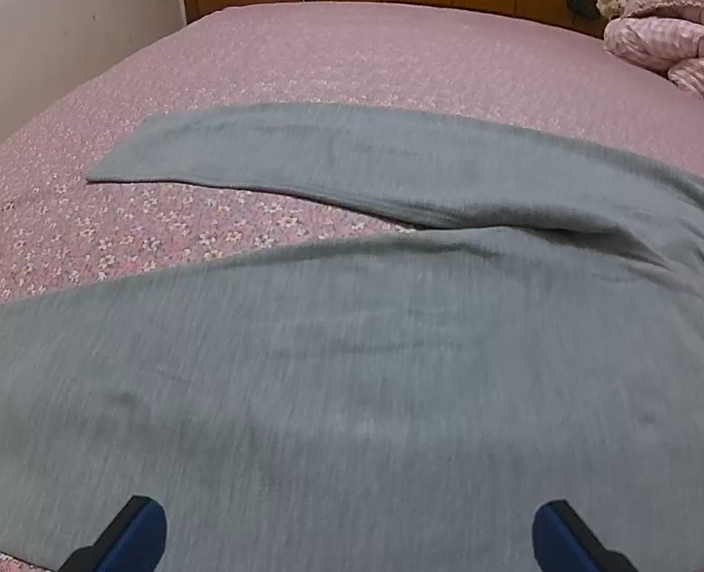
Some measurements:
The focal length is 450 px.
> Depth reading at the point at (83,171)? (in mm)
370
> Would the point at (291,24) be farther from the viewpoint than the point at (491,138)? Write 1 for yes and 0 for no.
1
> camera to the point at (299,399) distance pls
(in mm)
195
